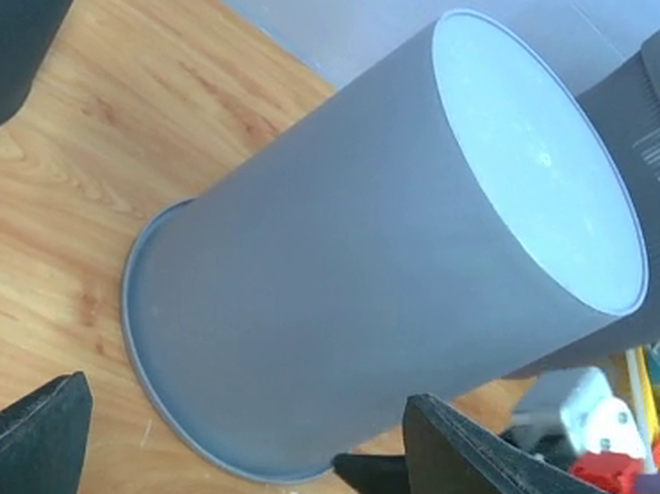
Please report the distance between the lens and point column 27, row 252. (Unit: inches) Around 17.9 inches.
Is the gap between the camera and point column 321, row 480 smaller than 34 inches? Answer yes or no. Yes.
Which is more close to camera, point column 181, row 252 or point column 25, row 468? Point column 25, row 468.
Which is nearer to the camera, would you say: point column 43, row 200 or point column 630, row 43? Point column 43, row 200.
